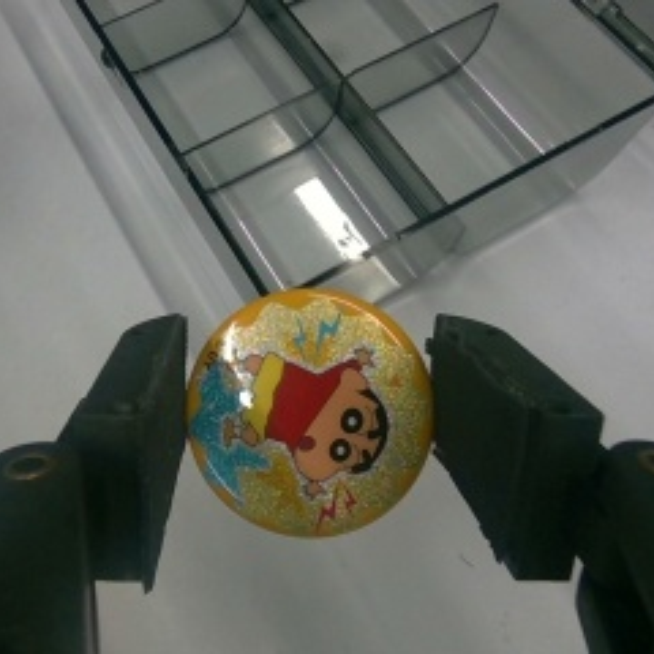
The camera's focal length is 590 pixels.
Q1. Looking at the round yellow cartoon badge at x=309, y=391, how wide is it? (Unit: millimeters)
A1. 36 mm wide.

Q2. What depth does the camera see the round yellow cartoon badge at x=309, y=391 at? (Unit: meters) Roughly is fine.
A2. About 0.09 m from the camera.

